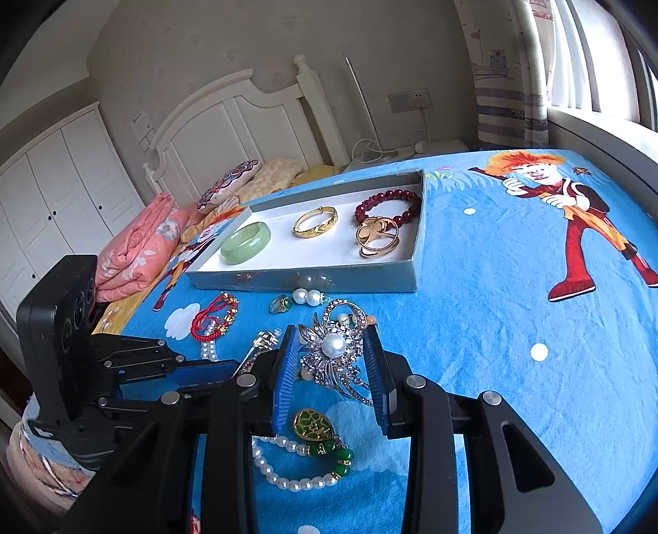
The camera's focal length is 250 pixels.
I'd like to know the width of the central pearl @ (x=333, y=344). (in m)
Approx. 0.011 metres

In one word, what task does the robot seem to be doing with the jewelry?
sorting

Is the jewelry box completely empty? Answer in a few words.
no, it holds jewelry

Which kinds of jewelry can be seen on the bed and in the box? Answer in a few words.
bracelets, bangles and a brooch

